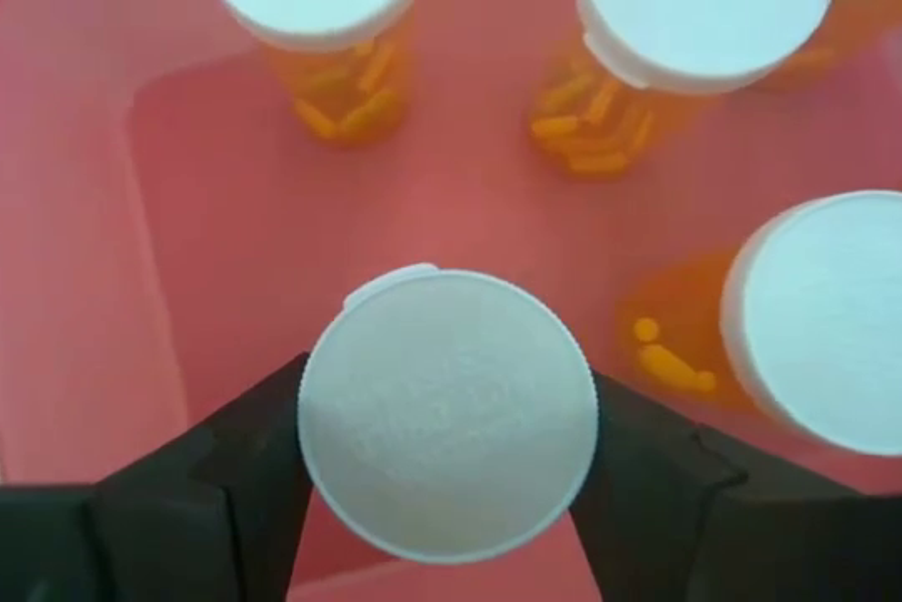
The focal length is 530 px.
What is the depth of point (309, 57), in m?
0.116
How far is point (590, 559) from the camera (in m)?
0.083
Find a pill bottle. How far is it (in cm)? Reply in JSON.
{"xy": [658, 56], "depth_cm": 10.4}
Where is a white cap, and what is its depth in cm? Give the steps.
Location: (450, 393)
Edges: (314, 350), (579, 483)
Span in the image = √((579 − 314)² + (483 − 350)²) = 297 px
Real span ≈ 4.4 cm
Distance = focal length × real span ÷ span in the image = 530 × 4.4 ÷ 297 = 7.9 cm
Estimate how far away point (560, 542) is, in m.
0.154
